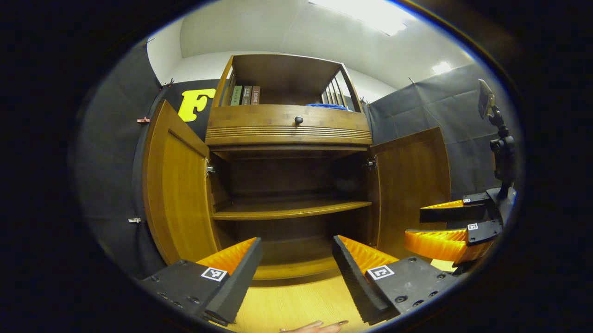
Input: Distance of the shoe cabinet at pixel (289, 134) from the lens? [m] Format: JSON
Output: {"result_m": 0.440}
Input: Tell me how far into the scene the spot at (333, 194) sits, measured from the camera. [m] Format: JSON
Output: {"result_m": 0.805}
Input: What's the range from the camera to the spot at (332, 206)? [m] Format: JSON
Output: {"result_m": 0.465}
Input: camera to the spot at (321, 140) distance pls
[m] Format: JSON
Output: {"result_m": 0.455}
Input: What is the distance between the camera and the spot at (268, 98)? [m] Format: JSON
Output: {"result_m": 0.868}
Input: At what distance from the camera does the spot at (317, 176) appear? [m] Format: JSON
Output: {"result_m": 0.808}
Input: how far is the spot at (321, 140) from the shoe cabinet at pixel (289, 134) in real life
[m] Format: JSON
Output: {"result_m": 0.102}
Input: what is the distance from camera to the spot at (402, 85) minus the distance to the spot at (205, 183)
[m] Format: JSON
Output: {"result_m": 1.531}
